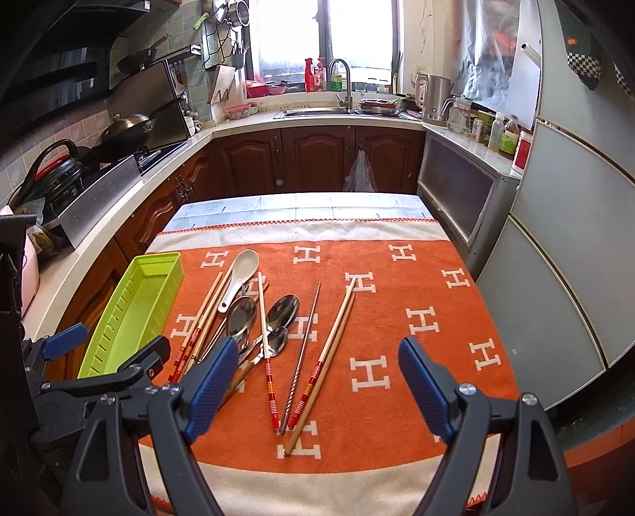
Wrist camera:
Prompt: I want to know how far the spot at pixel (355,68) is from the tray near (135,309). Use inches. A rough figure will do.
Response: ~72 inches

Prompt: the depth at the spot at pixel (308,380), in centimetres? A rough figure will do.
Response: ~27 centimetres

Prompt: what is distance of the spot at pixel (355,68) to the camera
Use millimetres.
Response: ~1232 millimetres

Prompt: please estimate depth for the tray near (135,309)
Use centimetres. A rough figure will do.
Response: ~34 centimetres

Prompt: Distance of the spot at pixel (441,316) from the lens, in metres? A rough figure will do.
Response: ~0.32 metres

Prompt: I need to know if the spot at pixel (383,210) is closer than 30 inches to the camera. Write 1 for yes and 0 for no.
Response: 1

